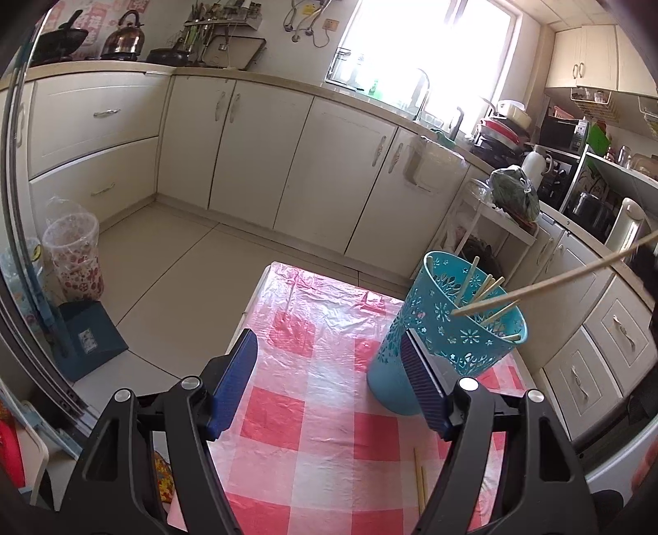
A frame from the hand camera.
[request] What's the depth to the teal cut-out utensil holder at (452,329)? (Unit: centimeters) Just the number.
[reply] 17.8
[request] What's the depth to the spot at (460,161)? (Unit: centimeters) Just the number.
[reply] 82.0
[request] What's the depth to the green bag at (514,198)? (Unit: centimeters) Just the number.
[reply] 74.0
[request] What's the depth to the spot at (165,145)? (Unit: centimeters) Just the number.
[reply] 100.2
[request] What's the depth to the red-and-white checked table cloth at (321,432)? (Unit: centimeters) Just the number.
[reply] 20.8
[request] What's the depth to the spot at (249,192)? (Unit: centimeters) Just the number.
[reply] 112.7
